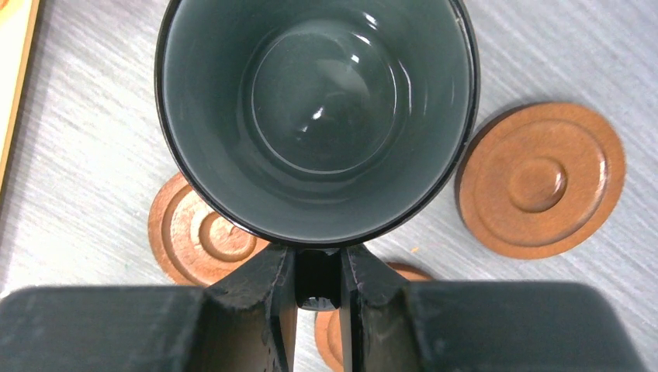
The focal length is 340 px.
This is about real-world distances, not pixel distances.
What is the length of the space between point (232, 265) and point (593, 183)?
0.840ft

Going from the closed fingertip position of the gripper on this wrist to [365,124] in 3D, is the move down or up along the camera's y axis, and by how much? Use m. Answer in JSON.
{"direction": "up", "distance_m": 0.045}

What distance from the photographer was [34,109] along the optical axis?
21.8cm

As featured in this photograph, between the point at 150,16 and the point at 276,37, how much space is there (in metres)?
0.124

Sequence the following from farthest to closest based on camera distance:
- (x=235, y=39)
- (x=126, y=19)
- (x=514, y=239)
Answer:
(x=514, y=239) → (x=126, y=19) → (x=235, y=39)

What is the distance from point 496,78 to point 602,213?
4.73 inches

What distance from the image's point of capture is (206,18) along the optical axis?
104 mm

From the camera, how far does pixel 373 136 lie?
13.7cm

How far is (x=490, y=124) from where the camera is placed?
0.218 m

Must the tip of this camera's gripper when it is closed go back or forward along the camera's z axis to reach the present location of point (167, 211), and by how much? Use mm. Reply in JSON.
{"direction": "forward", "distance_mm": 79}

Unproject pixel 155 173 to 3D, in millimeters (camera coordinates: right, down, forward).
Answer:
(-117, -11, 231)

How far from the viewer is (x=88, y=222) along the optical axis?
0.242 m

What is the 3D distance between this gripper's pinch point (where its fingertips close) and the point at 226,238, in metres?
0.113

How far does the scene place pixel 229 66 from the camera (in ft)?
0.388

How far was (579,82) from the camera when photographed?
213mm

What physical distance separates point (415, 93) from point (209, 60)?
7.3 centimetres

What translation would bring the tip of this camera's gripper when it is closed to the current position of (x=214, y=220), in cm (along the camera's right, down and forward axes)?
(-7.4, 0.3, 8.5)

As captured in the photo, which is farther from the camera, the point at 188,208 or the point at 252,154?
the point at 188,208

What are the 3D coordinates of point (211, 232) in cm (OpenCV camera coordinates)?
(-8.0, 3.0, 23.7)

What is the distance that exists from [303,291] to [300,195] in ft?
0.113

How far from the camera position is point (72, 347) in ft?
0.101

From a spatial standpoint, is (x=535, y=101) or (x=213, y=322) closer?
(x=213, y=322)

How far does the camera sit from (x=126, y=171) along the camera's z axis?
0.231 meters

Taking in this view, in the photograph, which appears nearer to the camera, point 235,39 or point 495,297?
point 495,297

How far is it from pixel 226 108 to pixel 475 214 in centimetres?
18.4

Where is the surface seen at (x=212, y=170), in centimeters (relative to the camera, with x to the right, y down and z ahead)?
(-3.6, -0.6, 10.8)

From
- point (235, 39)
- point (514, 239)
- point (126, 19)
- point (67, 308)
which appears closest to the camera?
point (67, 308)
